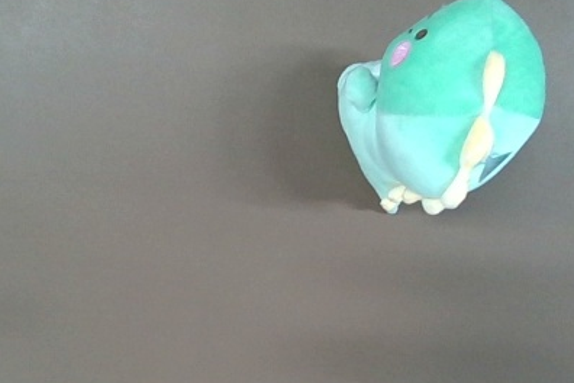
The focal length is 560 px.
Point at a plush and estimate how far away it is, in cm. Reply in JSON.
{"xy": [441, 112], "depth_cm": 34.2}
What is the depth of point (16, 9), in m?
0.50
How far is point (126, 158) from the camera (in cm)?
52.7
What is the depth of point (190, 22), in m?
0.50
